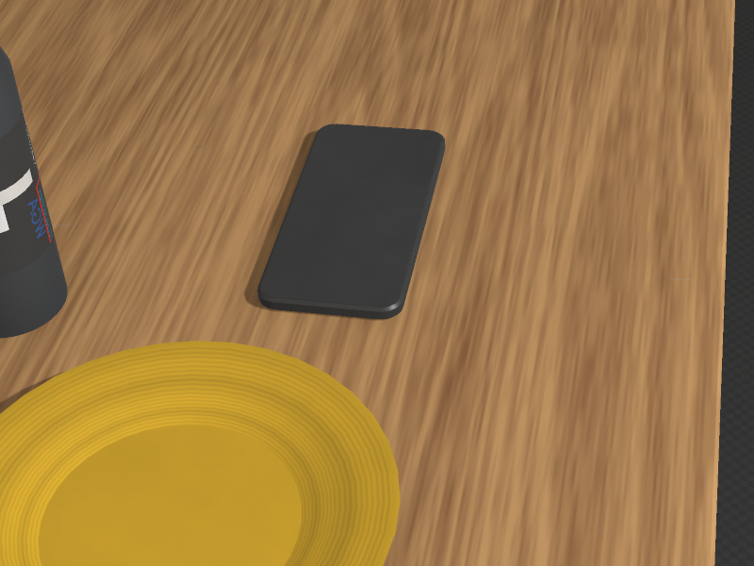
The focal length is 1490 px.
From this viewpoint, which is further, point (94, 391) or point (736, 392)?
point (736, 392)

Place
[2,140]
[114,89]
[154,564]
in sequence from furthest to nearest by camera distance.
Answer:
[114,89]
[2,140]
[154,564]

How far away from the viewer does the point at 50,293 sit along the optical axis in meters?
0.76

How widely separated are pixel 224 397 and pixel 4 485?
0.355 feet

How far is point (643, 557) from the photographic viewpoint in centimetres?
63.0

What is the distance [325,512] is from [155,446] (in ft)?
0.30

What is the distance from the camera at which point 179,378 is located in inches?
27.93

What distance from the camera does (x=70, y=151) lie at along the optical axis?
0.88 m

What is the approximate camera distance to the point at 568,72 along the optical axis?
2.991 ft

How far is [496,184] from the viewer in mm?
831

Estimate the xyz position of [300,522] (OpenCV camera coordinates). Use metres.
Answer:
(-0.034, 0.104, 0.650)

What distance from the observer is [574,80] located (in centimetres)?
90.4

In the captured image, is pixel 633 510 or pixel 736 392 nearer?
pixel 633 510

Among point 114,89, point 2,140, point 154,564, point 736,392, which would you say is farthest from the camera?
point 736,392

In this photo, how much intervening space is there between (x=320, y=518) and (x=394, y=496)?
0.03 meters

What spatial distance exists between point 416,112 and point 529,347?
0.21 metres

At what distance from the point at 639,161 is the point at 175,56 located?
0.31 meters

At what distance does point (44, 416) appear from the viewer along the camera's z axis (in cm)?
69.3

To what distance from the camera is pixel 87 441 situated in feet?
2.26

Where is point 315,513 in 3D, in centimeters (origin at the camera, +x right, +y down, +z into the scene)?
(-2.7, 10.1, 65.0)

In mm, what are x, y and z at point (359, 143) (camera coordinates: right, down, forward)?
(-10, -80, 853)

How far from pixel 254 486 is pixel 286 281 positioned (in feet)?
0.44
